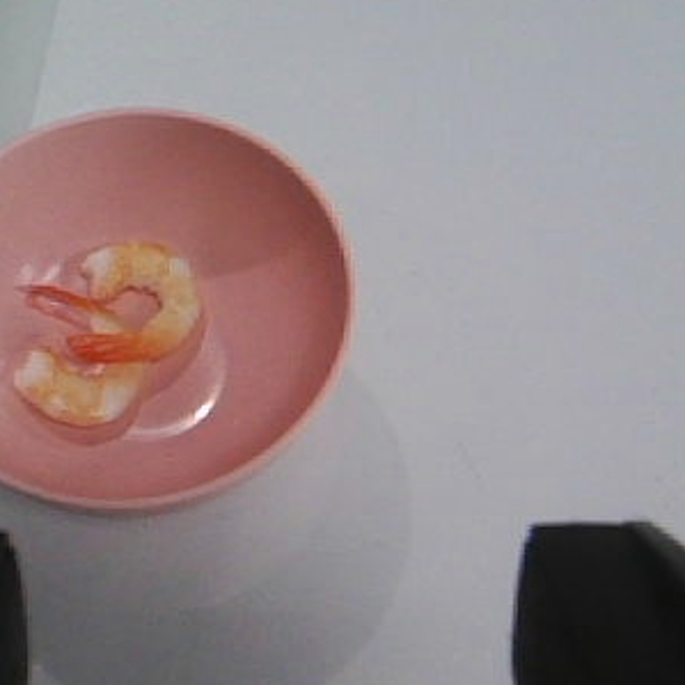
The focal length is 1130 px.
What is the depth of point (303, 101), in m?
0.436
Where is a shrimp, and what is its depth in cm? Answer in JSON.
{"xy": [143, 264], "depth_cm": 37.9}
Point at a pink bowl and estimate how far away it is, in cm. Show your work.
Pixel: (92, 182)
Endpoints: (126, 111), (126, 507)
Span in the image = 507 - 111 = 396 px
Actual span ≈ 12.4 cm
Distance from the camera = focal length * actual span / span in the image = 1130 * 12.4 / 396 = 35.4 cm
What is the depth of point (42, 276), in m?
0.378
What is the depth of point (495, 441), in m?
0.367
